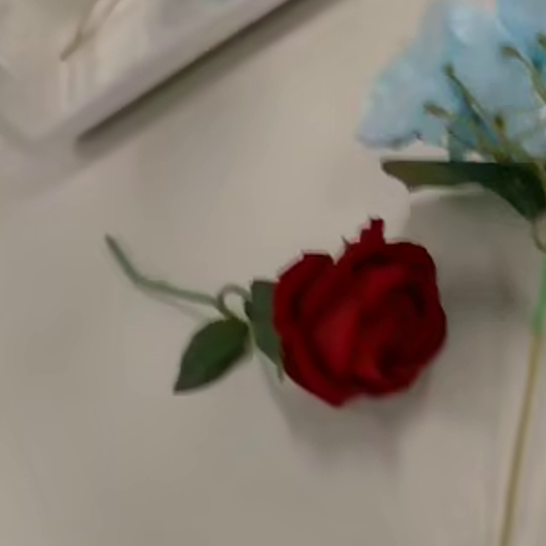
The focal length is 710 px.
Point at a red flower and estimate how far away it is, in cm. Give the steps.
Location: (360, 317)
Endpoints: (278, 334), (438, 293)
Span in pixels = √((438 − 278)² + (334 − 293)²) = 165 px
True span ≈ 7.7 cm
Depth = focal length × true span ÷ span in pixels = 710 × 7.7 ÷ 165 = 33.1 cm
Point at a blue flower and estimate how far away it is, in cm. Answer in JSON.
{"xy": [519, 71], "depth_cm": 30.1}
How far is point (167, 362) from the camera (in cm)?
43.8
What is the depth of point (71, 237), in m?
0.567
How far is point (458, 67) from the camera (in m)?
0.298
